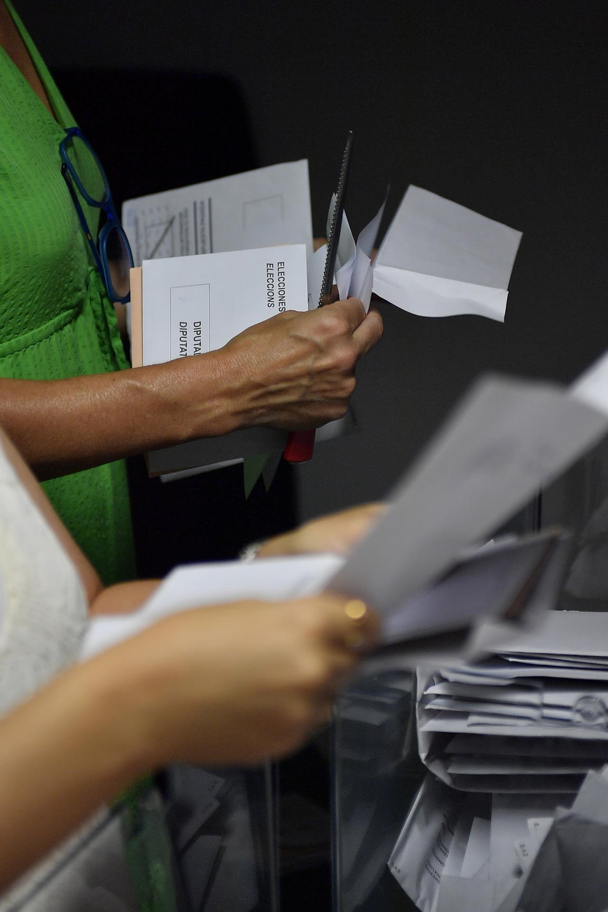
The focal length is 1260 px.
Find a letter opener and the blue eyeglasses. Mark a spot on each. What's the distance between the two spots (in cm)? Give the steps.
Letter opener: at (305, 439), depth ≈ 87.1 cm
Blue eyeglasses: at (99, 198), depth ≈ 98.1 cm
Gap across the image ≈ 24.9 cm
Depth gap = 98.1 - 87.1 = 11.0 cm
Straight-line distance = √(gap across the image² + depth gap²) = √(24.9² + 11.0²) = 27.2 cm
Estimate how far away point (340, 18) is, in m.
1.27
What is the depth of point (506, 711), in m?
0.79
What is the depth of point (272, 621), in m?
0.52
